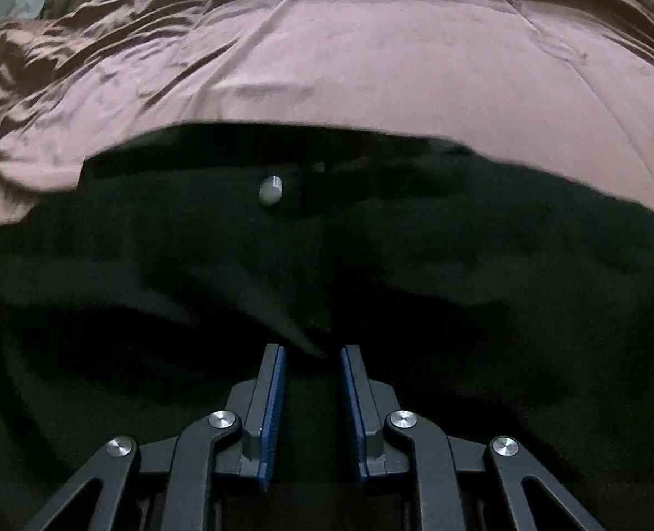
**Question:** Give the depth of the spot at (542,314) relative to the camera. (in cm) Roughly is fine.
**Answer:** 12cm.

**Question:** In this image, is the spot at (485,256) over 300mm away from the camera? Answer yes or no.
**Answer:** No.

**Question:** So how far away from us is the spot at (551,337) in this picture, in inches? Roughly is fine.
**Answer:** 5in.

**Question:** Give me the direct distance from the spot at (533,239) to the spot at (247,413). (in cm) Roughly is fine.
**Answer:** 14cm.

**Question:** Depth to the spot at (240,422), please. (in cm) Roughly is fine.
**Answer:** 8cm.

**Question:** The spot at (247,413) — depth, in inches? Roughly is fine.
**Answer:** 4in.

